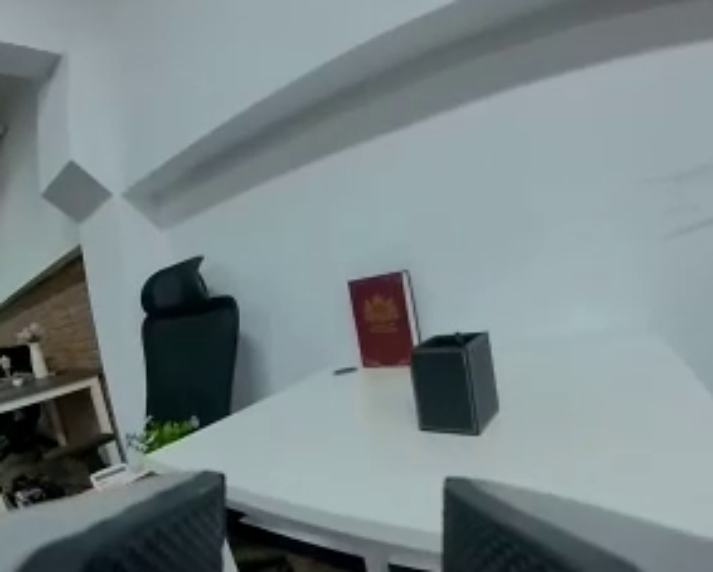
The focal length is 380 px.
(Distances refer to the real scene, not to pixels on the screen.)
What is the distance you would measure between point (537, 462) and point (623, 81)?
74.9 centimetres

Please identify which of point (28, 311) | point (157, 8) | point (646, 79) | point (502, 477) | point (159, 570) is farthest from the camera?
point (28, 311)

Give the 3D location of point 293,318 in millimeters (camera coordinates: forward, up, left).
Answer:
(1119, -98, 187)

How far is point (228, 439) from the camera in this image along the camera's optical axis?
1.957 feet

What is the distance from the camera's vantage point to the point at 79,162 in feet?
3.81

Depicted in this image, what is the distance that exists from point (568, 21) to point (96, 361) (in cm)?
260.1

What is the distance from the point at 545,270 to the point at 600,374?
0.929 ft

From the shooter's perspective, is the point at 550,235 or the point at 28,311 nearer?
the point at 550,235

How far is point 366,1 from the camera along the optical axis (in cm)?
72.8

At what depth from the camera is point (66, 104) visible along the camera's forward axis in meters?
1.15

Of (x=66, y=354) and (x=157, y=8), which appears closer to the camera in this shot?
(x=157, y=8)

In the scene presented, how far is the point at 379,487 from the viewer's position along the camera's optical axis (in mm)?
383

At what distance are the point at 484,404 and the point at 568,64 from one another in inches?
28.04

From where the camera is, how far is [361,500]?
0.36 metres

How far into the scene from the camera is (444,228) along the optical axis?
869mm

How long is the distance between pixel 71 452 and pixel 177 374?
471 millimetres

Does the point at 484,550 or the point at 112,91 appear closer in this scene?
the point at 484,550

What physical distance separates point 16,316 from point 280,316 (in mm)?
3531

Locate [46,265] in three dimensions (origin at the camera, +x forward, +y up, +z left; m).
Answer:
(1.955, 0.131, 1.929)

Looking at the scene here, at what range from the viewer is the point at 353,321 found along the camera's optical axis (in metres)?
1.02

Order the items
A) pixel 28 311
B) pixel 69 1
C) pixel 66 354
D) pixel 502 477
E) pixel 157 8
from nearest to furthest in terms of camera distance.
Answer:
pixel 502 477, pixel 157 8, pixel 69 1, pixel 66 354, pixel 28 311

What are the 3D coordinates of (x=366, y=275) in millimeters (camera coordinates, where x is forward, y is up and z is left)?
(983, 26, -26)

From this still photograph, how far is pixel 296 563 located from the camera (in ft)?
3.92
